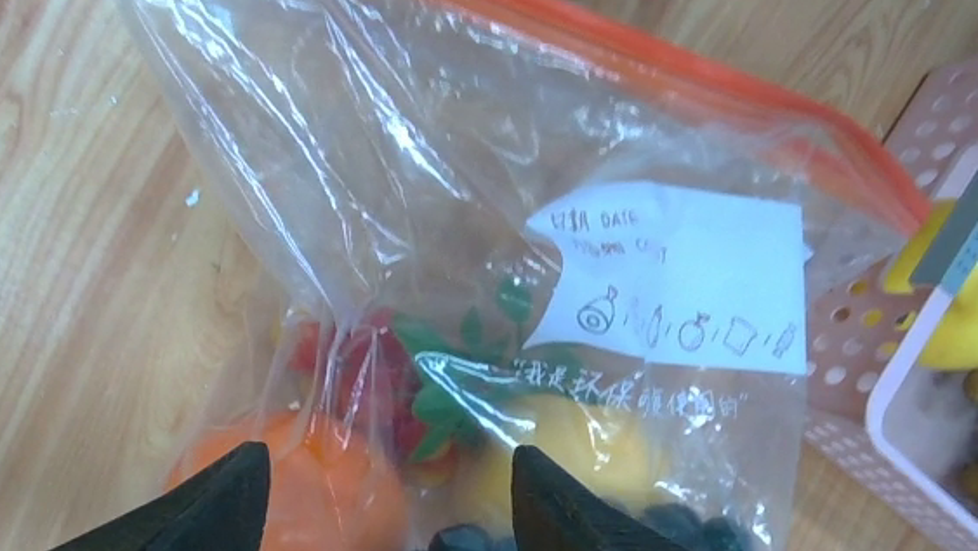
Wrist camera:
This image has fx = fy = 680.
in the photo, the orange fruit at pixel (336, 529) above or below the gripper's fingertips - below
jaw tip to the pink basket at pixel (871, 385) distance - 0.224 meters
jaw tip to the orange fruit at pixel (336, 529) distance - 0.073 meters
